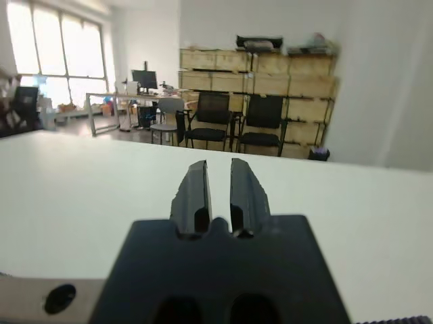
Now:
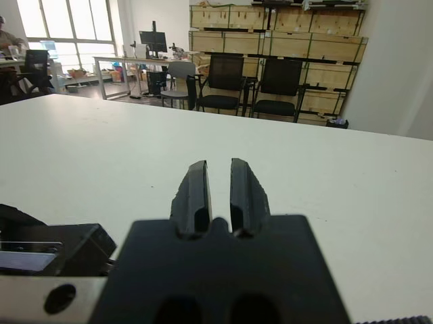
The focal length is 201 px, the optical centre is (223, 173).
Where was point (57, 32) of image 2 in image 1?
[49, 69]
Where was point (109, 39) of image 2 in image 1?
[102, 76]
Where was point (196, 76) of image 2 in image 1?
[185, 111]
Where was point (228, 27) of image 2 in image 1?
[214, 68]
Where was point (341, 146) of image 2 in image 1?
[322, 178]
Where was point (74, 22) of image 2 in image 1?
[67, 60]
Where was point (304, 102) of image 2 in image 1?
[287, 133]
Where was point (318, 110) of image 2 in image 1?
[301, 140]
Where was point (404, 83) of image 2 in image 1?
[376, 116]
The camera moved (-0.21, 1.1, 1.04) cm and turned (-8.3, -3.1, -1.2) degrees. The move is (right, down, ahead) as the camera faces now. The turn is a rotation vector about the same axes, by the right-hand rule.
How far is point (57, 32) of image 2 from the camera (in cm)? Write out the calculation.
Same point in image 1: (49, 69)
Lens distortion: too large to triangulate
Depth by eye ≈ 328.7 cm
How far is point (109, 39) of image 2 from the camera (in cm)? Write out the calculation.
Same point in image 1: (102, 76)
Lens distortion: small
With the camera's turn undone = (102, 76) rotated by (8.3, 3.1, 1.2) degrees = (109, 38)
Shift in y = 38 − 39 = -1 px, too small to triangulate
Depth by eye ≈ 415.9 cm
